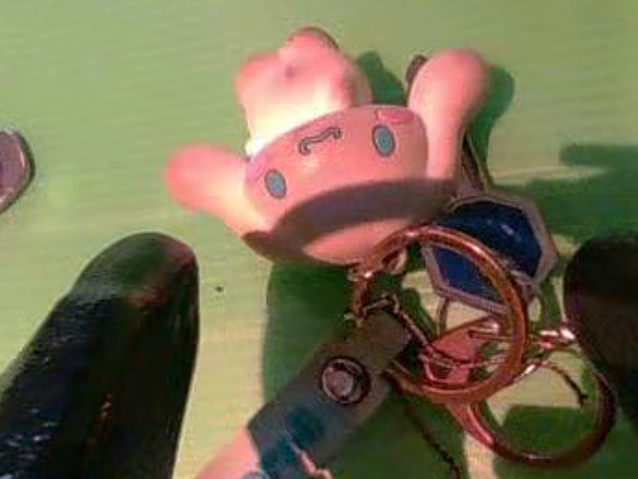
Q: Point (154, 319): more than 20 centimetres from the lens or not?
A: No
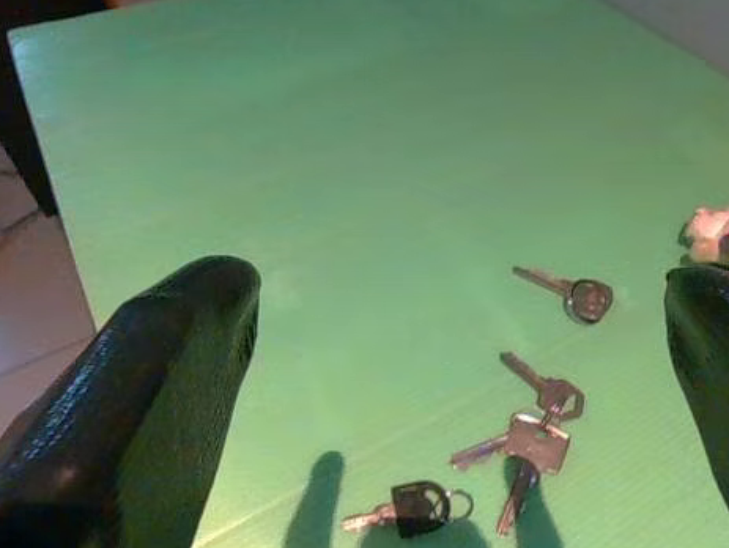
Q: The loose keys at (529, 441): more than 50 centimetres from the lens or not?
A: No
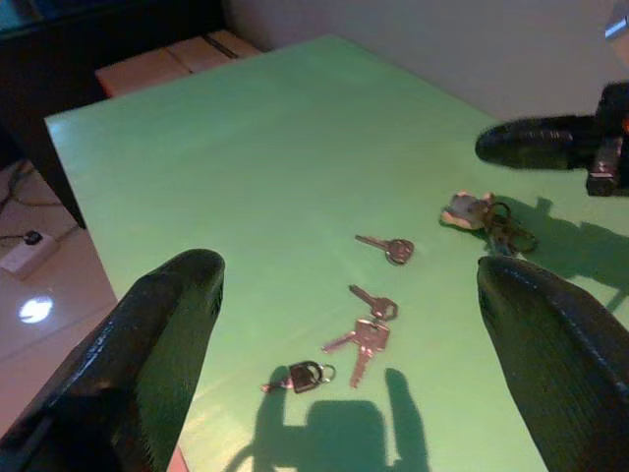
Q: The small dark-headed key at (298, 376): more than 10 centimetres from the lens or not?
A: Yes
